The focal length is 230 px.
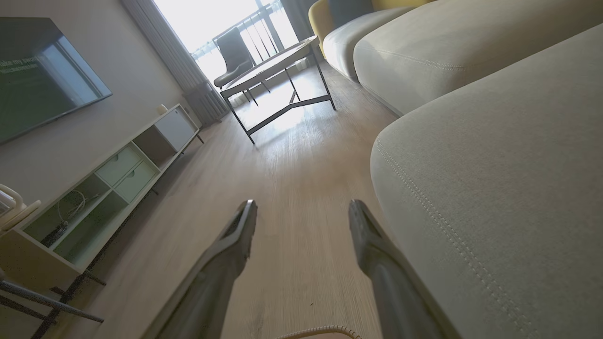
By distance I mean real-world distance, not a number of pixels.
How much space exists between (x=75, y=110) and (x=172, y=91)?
140.6 centimetres

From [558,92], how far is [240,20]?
365.3 centimetres

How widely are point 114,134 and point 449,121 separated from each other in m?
2.687

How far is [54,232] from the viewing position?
125.7cm

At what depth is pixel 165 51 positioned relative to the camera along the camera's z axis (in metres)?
3.125

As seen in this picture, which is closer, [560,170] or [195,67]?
[560,170]

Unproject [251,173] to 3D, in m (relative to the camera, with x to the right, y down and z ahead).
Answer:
(-0.311, 0.035, 1.457)

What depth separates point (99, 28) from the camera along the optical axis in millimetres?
2452

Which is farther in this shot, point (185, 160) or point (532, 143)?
point (185, 160)

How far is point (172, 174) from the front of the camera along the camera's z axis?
7.465ft

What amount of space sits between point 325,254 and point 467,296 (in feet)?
1.663

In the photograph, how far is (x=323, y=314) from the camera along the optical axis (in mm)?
580

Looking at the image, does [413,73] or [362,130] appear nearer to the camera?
[413,73]

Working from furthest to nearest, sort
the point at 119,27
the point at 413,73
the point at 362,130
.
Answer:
the point at 119,27 → the point at 362,130 → the point at 413,73

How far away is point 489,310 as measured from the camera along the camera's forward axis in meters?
0.217

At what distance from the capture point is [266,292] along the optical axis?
717 millimetres

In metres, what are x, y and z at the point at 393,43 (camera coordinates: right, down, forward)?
(0.370, -0.496, 0.912)

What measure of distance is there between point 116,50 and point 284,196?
9.501 feet

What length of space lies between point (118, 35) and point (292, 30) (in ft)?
7.106

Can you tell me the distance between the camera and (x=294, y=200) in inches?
40.17

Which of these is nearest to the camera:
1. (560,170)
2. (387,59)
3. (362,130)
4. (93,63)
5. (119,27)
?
(560,170)

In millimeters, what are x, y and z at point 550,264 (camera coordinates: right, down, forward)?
(206, 80, 180)

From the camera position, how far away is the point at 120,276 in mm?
1227
